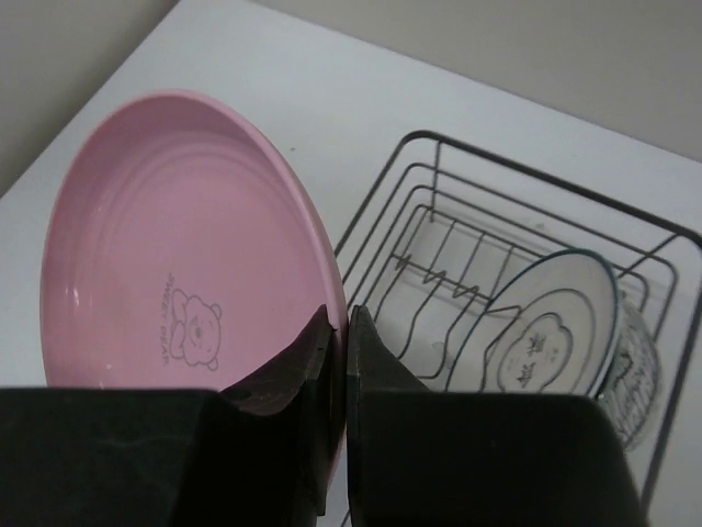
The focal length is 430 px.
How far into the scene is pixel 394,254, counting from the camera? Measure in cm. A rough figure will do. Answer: 44
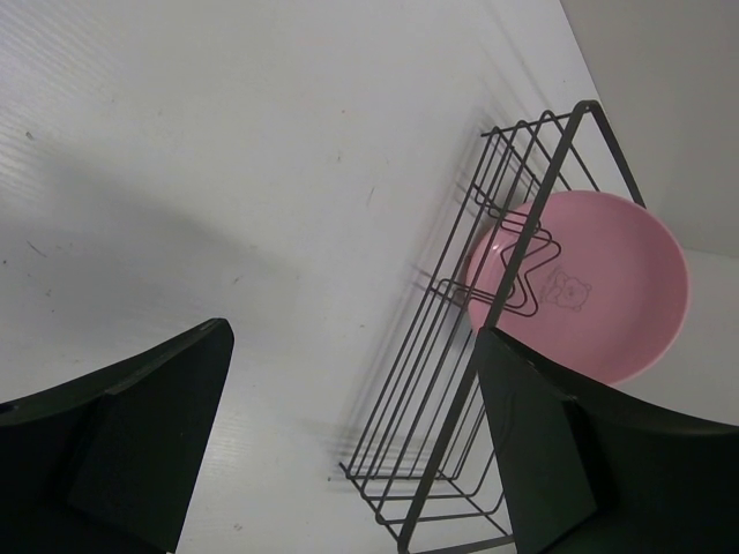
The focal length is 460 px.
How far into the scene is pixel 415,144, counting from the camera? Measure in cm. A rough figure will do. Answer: 40
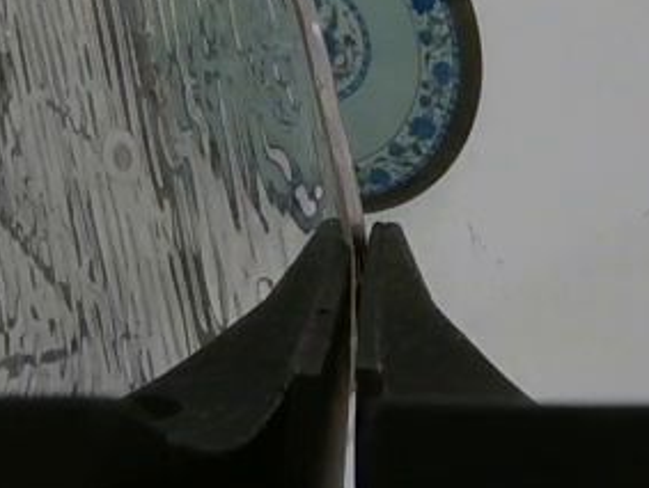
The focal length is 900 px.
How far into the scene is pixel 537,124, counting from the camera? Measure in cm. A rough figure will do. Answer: 43
